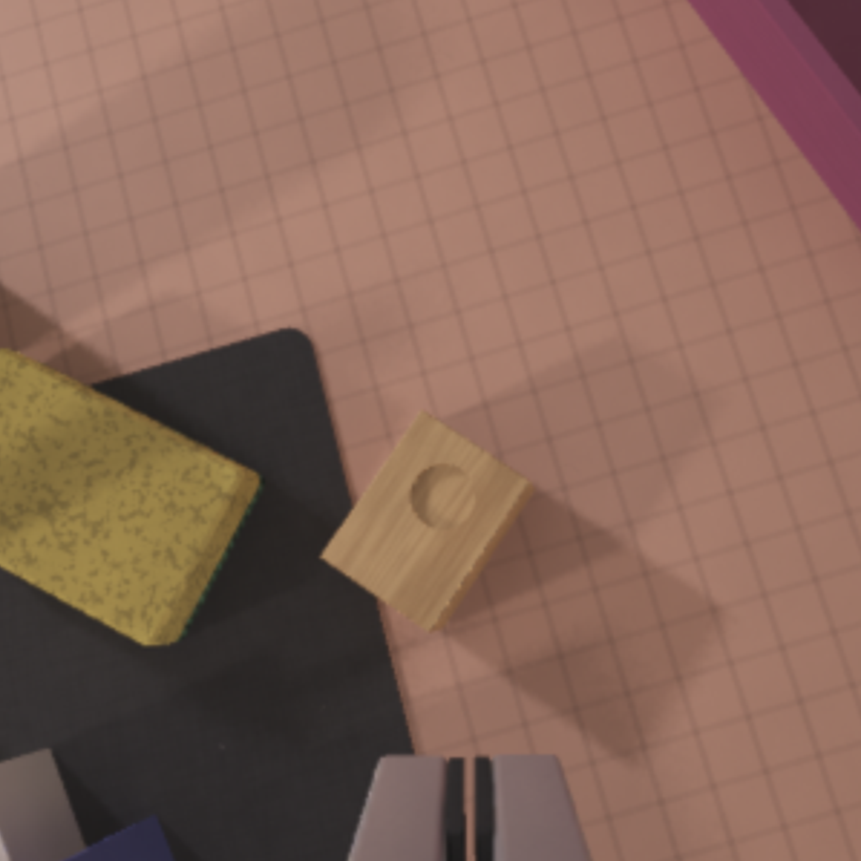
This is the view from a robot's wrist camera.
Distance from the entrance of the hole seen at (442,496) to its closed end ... 0.003 metres
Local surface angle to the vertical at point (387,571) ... 90 deg
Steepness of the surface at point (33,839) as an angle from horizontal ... 90 deg
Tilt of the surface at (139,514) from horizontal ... 0 deg
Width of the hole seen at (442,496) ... 0.024 metres
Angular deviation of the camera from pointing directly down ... 11 deg
